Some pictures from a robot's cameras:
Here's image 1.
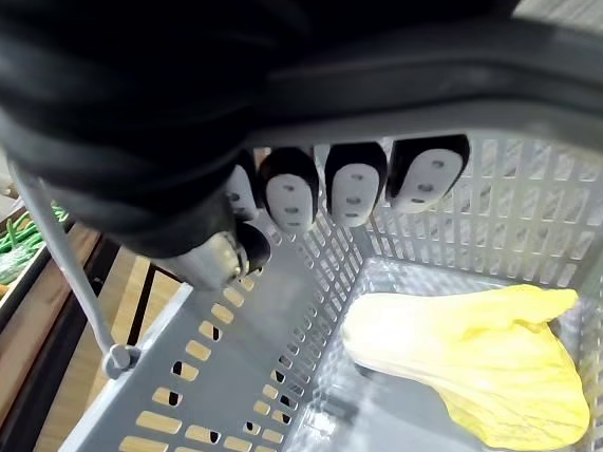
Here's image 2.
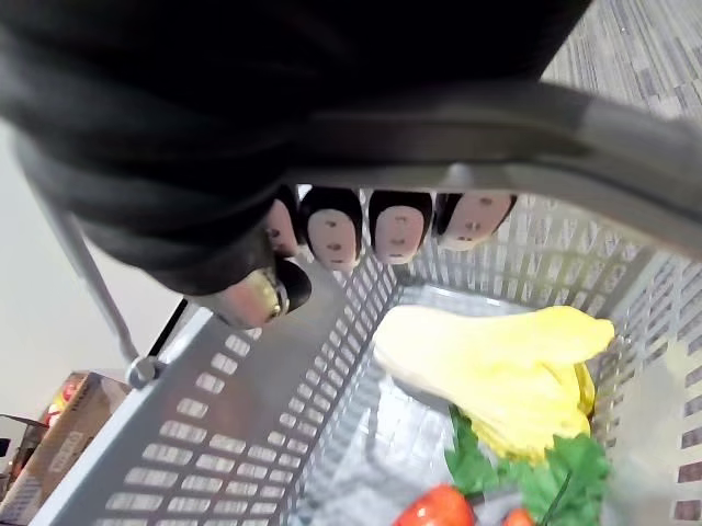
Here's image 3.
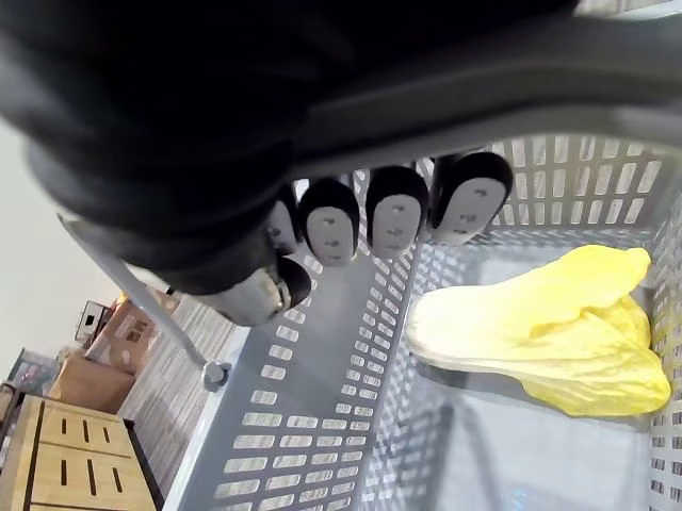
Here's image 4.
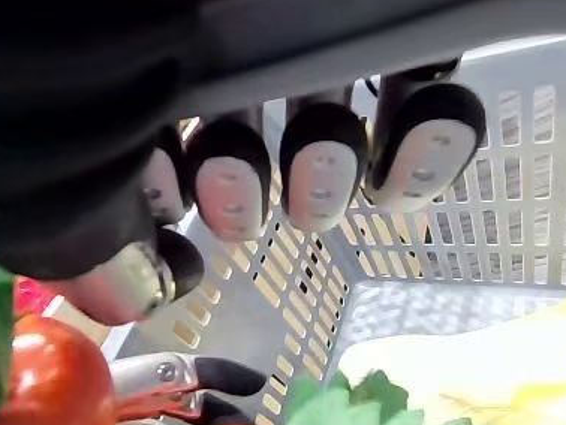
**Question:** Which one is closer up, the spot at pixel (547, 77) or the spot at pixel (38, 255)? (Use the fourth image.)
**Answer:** The spot at pixel (38, 255)

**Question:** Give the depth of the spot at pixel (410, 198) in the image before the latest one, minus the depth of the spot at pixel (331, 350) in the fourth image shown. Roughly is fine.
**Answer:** -11 in

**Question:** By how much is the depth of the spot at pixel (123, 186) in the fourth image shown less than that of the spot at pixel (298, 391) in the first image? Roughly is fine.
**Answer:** 8 in

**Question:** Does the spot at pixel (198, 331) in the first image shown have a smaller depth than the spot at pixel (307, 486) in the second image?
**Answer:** Yes

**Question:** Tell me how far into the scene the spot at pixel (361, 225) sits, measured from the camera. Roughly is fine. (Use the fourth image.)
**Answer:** Approximately 14 in

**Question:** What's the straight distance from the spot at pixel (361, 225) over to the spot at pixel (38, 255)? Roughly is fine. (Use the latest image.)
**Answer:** Approximately 12 in

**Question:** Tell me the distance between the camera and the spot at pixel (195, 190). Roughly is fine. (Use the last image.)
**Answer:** Approximately 4 in

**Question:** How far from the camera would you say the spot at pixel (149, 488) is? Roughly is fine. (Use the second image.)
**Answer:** Approximately 6 in

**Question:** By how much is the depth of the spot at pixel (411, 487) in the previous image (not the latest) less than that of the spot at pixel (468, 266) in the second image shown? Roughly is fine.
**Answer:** 2 in

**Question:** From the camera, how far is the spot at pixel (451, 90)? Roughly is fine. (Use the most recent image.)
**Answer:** Approximately 3 in

